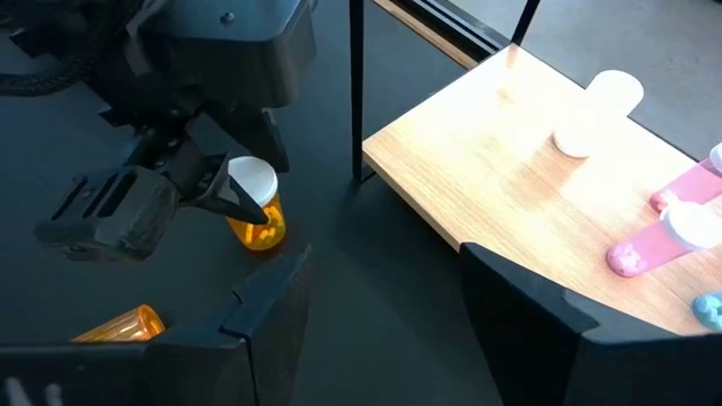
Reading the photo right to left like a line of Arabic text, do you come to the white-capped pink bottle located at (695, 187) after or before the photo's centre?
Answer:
Before
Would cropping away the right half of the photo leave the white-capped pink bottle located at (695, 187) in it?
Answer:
No
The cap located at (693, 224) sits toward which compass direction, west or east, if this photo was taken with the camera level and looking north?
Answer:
East
